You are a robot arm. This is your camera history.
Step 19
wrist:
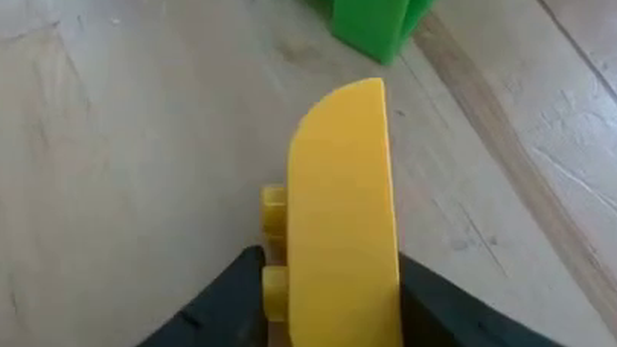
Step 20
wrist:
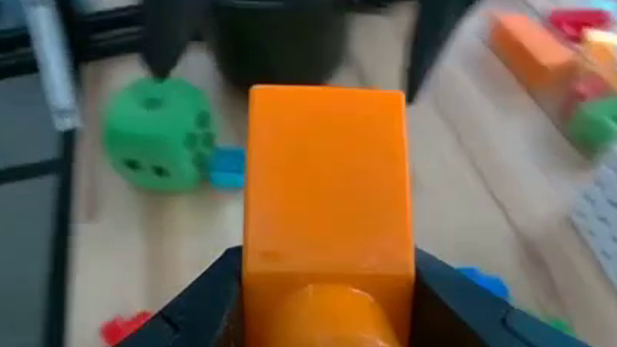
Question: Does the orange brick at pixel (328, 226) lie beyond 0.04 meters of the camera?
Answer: Yep

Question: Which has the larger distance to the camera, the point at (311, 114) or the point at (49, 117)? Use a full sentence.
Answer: Comparing how far the point at (311, 114) and the point at (49, 117) are from the camera, the farther is the point at (49, 117).

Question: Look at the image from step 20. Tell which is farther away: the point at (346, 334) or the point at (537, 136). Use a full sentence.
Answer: Of the point at (346, 334) and the point at (537, 136), the one sitting further away is the point at (537, 136).

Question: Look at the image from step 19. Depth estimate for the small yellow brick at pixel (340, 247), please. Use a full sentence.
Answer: The camera depth at the small yellow brick at pixel (340, 247) is 0.086 meters.

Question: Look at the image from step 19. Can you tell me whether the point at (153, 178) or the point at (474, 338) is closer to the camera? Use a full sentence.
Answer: Of the point at (153, 178) and the point at (474, 338), nearest the camera position is the point at (474, 338).

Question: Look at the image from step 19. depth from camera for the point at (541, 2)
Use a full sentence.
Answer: The point at (541, 2) is at a depth of 0.156 meters.

